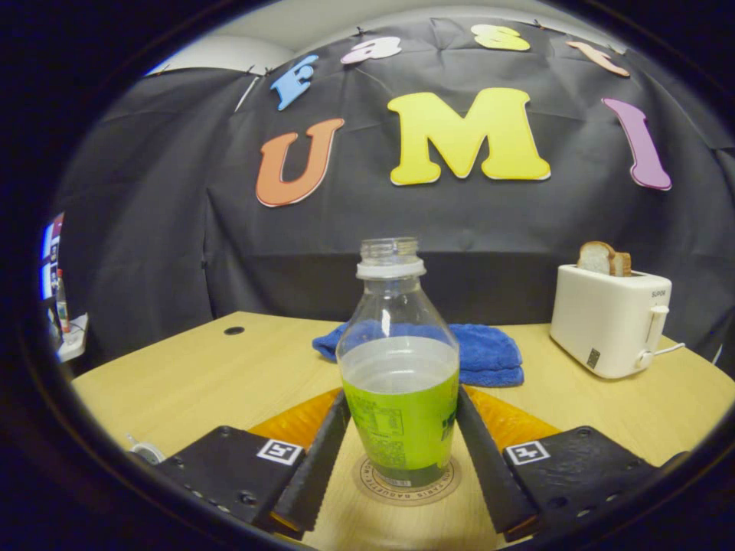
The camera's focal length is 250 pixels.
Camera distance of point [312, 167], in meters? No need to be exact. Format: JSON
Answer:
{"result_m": 0.59}
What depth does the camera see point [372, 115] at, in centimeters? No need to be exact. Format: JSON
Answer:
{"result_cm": 51}
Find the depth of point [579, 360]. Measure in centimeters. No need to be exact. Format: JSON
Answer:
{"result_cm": 24}
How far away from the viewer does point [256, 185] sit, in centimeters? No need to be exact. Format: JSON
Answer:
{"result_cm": 68}
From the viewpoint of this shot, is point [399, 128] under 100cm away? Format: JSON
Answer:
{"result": true}
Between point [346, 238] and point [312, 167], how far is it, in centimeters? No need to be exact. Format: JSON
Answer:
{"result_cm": 25}
